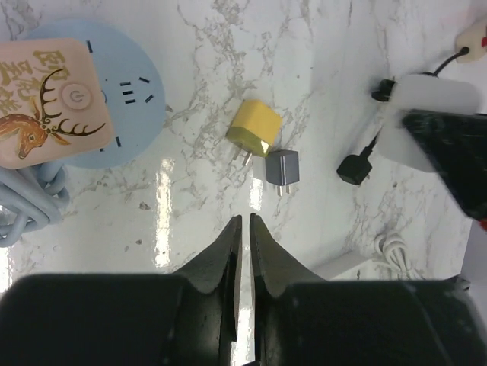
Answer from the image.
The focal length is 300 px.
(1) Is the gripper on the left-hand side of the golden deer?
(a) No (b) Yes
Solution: (a) No
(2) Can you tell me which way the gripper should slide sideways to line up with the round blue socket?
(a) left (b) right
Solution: (a) left
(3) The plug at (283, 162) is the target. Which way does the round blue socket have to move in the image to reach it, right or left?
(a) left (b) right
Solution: (b) right
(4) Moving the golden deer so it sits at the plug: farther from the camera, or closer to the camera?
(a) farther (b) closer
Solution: (a) farther
